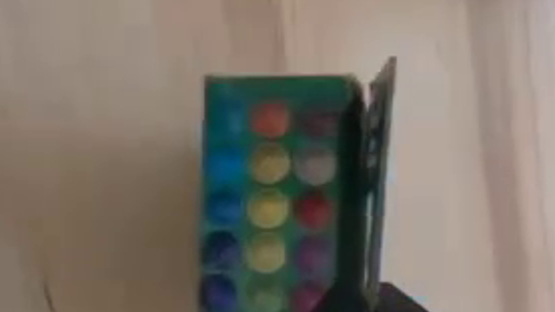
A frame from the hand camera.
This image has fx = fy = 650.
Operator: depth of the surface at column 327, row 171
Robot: 12.1 cm.
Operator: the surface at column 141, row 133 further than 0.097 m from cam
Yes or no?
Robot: Yes.
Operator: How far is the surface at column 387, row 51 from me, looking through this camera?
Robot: Its depth is about 24.8 cm.
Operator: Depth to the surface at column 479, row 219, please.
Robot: Around 28.3 cm.
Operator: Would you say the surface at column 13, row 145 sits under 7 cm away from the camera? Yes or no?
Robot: No.
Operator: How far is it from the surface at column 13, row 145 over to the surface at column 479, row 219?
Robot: Looks like 20.0 cm.
